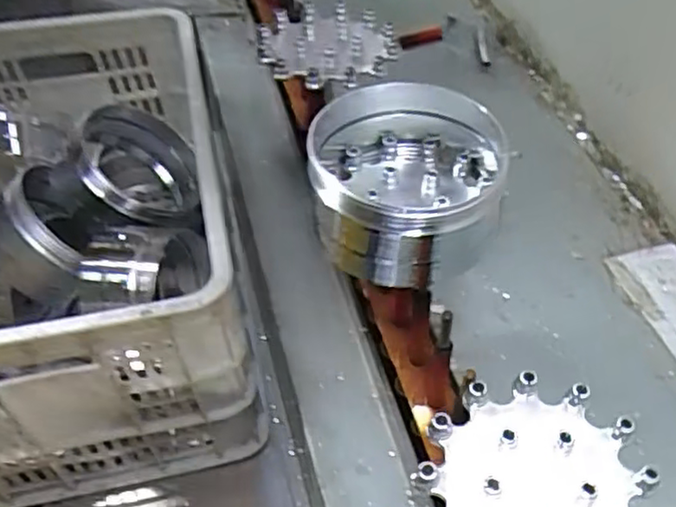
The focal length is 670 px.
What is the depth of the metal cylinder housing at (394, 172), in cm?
55.7
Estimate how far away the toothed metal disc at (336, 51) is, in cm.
71.4
